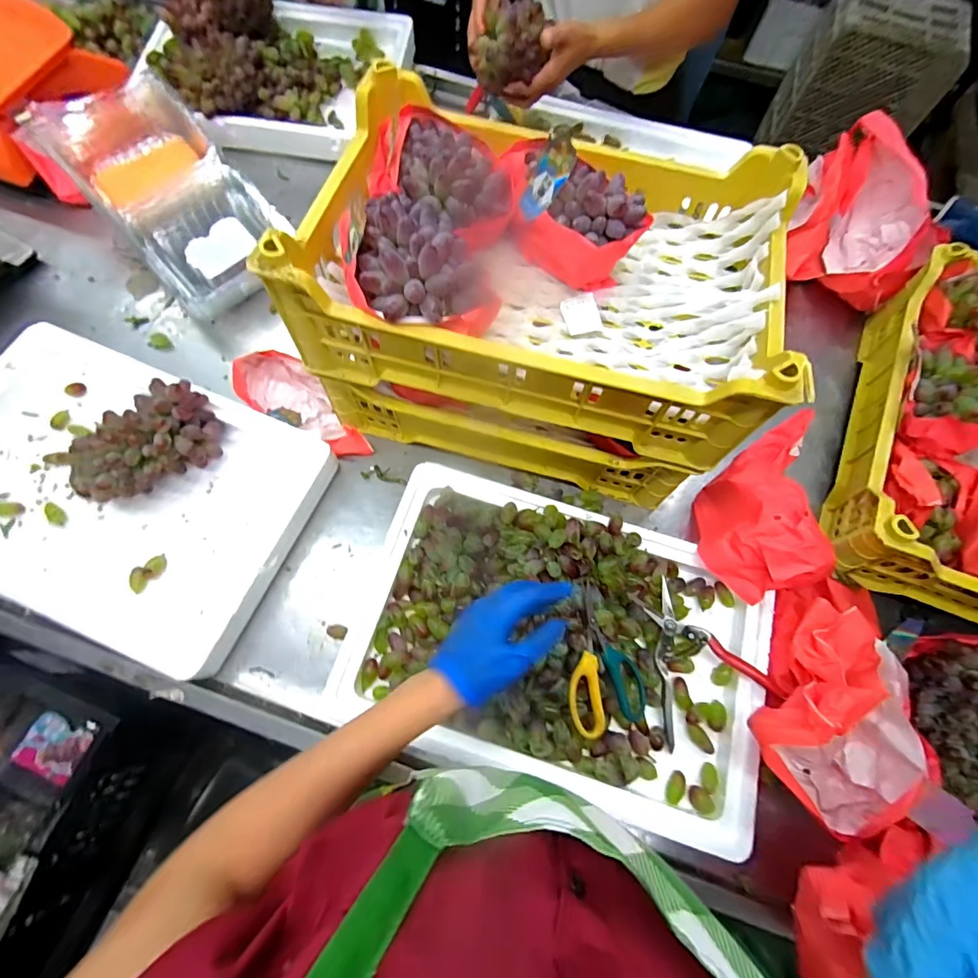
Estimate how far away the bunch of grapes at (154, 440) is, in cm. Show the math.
Edge pixels: (73, 490), (208, 399)
Actual size ≈ 20.1 cm
Size in pixels = √((208 − 73)² + (490 − 399)²) = 163 px
Focal length ≈ 450 px
Distance = focal length × actual size / size in pixels = 450 × 20.1 / 163 = 55.5 cm
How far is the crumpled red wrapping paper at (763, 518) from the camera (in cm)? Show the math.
Edge pixels: (797, 411), (797, 586)
Actual size ≈ 21.9 cm
Size in pixels = 586 − 411 = 175 px
Distance = focal length × actual size / size in pixels = 450 × 21.9 / 175 = 56.3 cm
